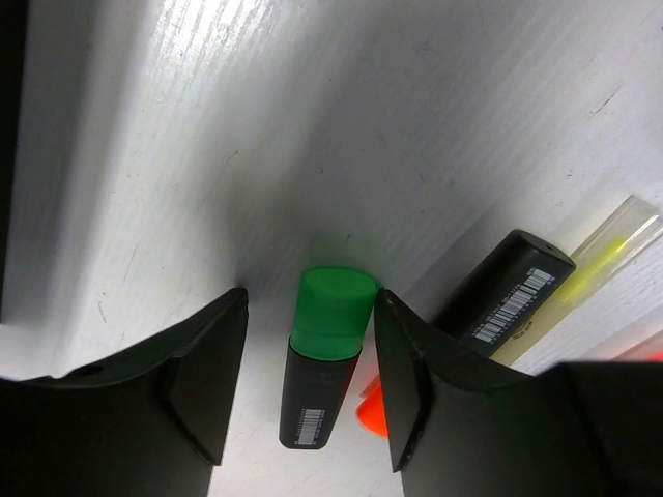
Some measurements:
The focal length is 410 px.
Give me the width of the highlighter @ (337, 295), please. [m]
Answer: 0.026 m.
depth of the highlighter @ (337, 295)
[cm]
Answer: 13.6 cm.
